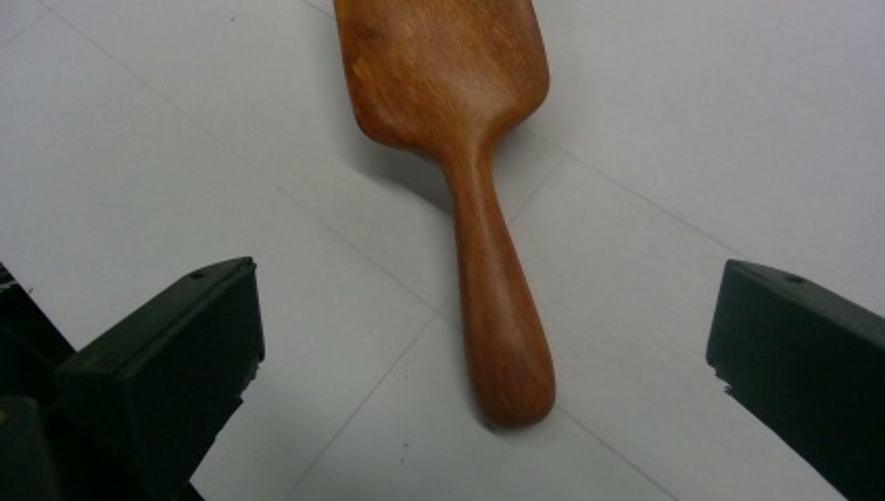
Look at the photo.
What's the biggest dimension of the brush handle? 9.5 cm
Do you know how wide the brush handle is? 2.4 cm
